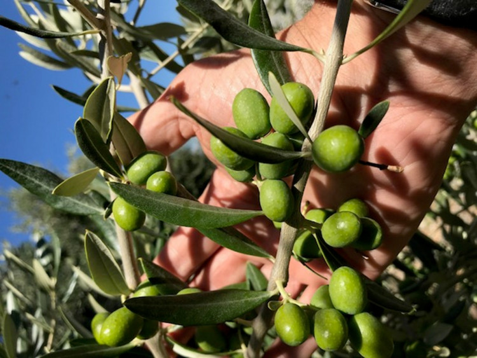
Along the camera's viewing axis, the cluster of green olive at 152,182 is 32 centimeters out.
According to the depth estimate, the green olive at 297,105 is 29 centimeters from the camera.
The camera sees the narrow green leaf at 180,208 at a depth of 30 centimeters.
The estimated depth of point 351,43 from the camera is 39 centimeters.
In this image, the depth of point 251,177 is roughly 32 centimeters.
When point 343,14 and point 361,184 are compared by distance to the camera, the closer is point 343,14.
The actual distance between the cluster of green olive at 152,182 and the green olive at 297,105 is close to 7 centimeters.
